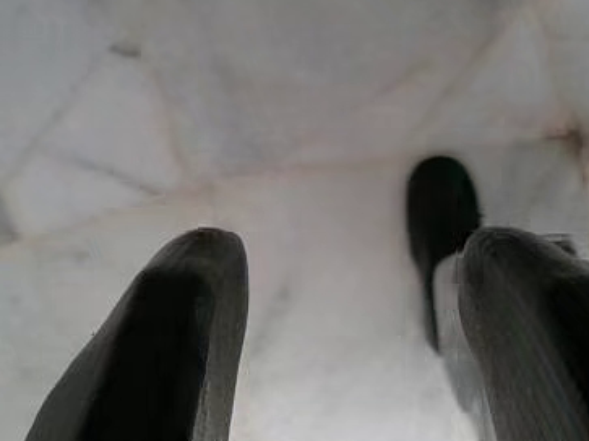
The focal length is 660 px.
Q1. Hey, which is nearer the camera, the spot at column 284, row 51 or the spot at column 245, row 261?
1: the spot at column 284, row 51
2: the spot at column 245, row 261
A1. 2: the spot at column 245, row 261

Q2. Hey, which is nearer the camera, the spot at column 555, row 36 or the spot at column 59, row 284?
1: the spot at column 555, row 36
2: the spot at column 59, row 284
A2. 1: the spot at column 555, row 36

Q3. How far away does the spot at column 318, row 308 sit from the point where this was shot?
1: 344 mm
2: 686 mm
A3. 2: 686 mm

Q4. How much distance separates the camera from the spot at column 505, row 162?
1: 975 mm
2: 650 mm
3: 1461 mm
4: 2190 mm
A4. 2: 650 mm

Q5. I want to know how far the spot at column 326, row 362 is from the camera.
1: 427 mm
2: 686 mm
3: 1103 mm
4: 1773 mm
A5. 2: 686 mm

